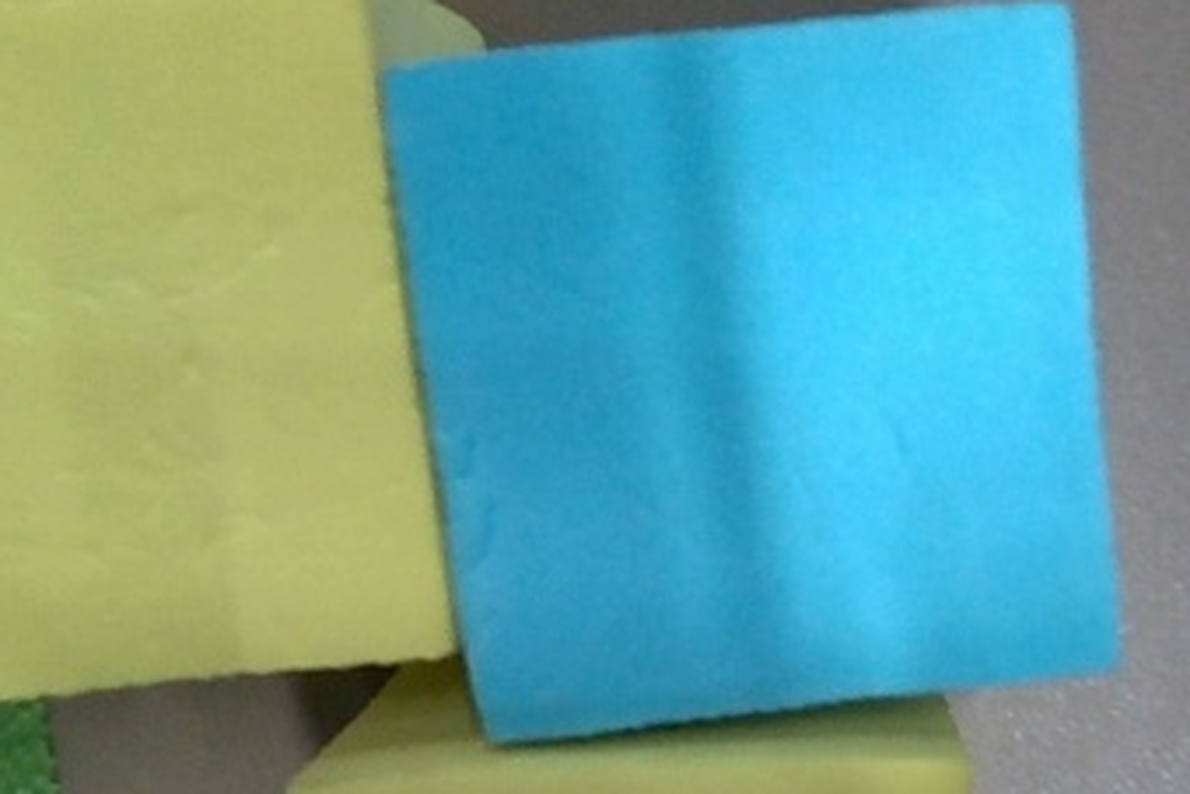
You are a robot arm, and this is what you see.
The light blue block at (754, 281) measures 0.06 metres across.
